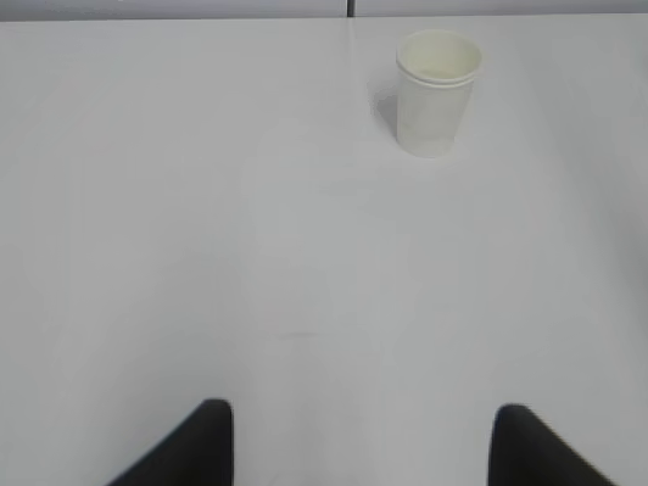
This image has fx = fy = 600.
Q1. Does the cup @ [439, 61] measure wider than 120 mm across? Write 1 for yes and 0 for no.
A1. 0

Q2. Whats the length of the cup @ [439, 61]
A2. 102 mm

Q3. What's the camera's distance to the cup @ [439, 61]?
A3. 517 mm

